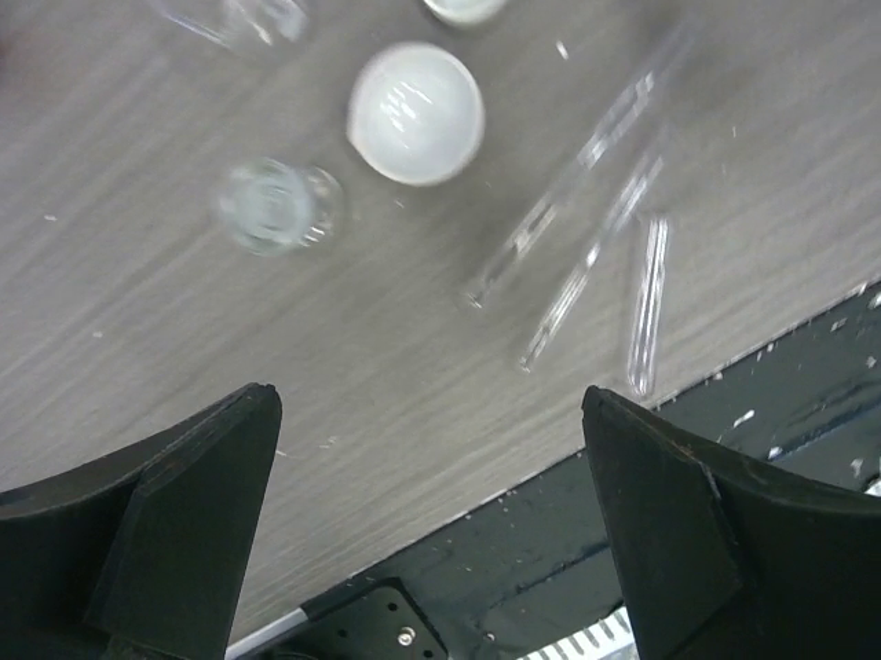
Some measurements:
Relative to the camera, the white dish at (417, 117) sits at a depth of 10.8 inches.
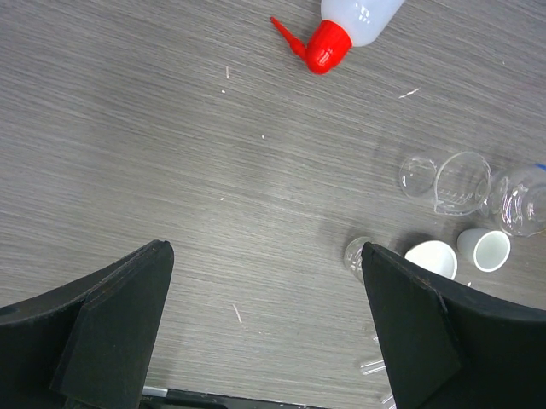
Relative to the camera, the white dish at (435, 256) sits at a depth of 14.4 inches.
